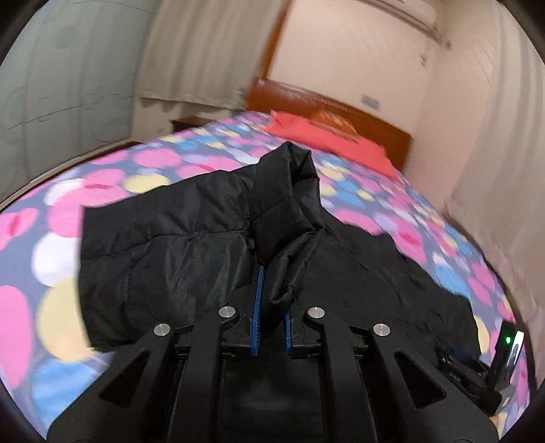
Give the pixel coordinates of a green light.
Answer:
(508,339)

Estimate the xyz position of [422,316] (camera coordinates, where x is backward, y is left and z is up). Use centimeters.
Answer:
(-22.6, -21.9, -13.9)

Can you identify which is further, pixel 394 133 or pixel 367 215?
pixel 394 133

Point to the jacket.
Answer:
[170, 259]

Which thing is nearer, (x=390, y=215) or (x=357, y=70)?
(x=390, y=215)

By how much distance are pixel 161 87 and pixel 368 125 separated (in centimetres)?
190.7

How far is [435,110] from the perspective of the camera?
1.077 metres

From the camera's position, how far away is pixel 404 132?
57.05 inches

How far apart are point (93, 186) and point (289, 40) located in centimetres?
178.8

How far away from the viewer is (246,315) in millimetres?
74

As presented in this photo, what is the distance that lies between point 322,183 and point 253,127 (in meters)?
0.835

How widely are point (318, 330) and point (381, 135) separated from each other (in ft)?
6.027

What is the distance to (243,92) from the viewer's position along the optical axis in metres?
1.491

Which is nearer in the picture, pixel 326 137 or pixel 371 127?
pixel 326 137

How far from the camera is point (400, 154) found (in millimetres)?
1515

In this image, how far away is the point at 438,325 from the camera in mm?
222

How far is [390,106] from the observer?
4.602 feet

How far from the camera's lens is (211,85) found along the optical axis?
148.5cm

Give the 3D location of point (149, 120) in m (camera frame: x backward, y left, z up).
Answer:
(-1.734, 1.286, 1.048)
